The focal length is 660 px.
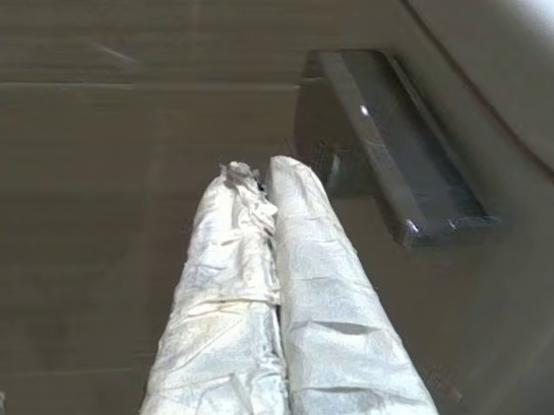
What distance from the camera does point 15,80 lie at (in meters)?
0.45

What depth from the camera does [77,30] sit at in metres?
0.44

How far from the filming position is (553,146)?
0.18m

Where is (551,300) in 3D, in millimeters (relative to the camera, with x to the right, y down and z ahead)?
(75, 26, 194)

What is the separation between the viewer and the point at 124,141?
486 mm

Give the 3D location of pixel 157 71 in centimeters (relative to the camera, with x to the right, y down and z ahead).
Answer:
(-8.5, -9.6, 46.5)

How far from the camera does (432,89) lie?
0.24 metres

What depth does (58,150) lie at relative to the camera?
0.48m

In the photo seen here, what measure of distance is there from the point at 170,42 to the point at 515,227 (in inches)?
12.36

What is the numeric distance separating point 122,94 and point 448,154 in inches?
11.90

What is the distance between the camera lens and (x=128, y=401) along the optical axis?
67.5 cm

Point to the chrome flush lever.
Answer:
(394, 151)

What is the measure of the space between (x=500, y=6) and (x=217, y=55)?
0.939 feet

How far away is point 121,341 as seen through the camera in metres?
0.61
